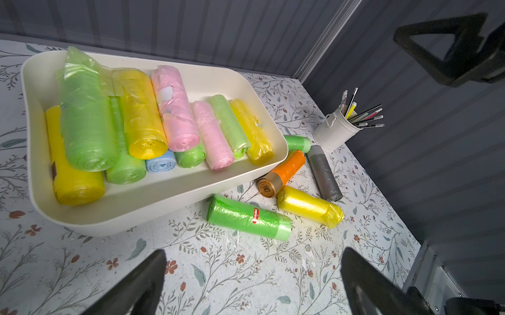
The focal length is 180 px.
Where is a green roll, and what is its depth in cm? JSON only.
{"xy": [234, 214], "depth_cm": 28.2}
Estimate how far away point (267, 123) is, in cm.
40.3
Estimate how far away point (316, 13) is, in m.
0.597
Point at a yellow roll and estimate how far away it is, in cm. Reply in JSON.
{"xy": [144, 134], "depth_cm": 23.2}
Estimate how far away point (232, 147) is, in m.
0.350
